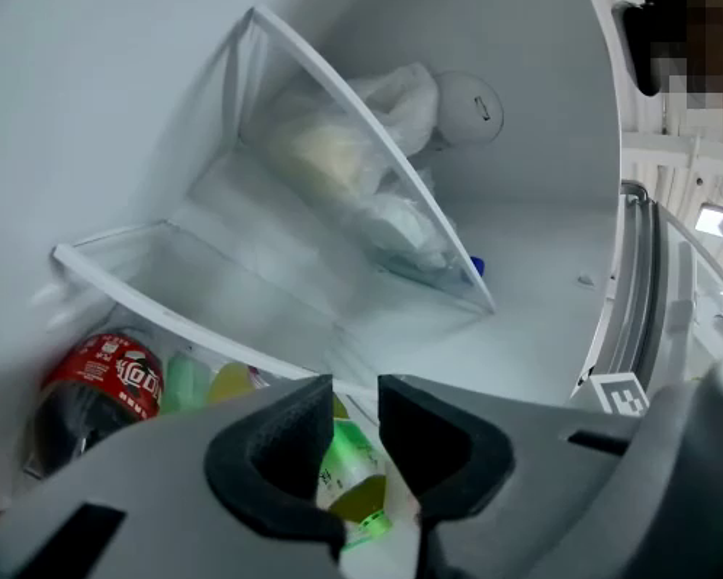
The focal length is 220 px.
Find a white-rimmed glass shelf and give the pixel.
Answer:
(188, 318)

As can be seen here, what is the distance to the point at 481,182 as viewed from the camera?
1.149 ft

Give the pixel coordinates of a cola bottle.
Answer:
(92, 391)

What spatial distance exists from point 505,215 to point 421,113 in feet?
0.814

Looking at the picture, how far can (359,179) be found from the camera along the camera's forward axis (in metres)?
0.247

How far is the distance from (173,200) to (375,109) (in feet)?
0.989

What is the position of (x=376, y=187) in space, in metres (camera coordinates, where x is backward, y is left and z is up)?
(-0.264, -0.020, 0.131)

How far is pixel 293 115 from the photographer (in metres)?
0.242

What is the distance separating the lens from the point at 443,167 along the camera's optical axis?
37.2cm

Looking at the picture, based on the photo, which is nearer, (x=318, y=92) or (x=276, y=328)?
(x=318, y=92)

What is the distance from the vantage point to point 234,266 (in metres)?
0.351

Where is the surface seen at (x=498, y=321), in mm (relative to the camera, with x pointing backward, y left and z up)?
(-296, -204, -50)

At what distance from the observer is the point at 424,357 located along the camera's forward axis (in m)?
0.351

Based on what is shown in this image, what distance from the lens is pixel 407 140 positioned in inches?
9.88

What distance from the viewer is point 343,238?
455mm

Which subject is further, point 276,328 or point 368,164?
point 276,328

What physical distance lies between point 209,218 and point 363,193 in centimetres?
25.7

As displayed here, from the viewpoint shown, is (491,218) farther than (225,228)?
Yes

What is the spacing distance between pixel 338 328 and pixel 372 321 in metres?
0.089
